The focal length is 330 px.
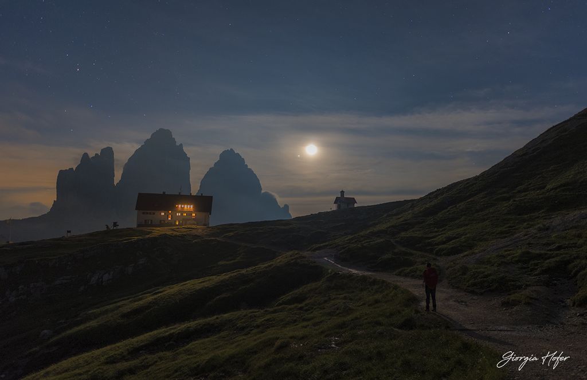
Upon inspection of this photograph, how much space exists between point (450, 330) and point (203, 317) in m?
31.8

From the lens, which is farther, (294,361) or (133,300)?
(133,300)

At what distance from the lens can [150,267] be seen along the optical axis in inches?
3073

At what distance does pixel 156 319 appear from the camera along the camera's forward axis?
45250mm

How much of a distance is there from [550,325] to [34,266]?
9230 cm

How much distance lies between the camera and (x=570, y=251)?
3362 cm

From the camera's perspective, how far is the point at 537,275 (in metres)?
31.0

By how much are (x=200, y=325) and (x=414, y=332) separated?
25408 millimetres

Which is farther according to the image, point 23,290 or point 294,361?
point 23,290

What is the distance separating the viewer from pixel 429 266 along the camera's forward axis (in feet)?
85.6

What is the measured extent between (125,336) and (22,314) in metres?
34.0

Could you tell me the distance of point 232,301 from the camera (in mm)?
45719

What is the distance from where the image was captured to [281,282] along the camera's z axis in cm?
4938

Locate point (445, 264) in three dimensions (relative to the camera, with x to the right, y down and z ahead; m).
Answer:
(21.08, 10.36, 45.97)

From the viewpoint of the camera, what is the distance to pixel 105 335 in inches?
1743

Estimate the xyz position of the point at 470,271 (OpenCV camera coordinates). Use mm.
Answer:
(19568, 8978, 36469)

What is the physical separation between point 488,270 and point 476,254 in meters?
11.7

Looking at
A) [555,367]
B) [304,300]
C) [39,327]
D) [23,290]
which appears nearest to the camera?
[555,367]

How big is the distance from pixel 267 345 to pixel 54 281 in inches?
2663

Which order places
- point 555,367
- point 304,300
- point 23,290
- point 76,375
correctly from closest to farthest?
point 555,367
point 76,375
point 304,300
point 23,290

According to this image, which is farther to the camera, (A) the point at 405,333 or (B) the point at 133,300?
(B) the point at 133,300

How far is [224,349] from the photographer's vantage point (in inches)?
1088

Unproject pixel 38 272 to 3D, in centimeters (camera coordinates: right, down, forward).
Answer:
(-5659, 1833, 7344)
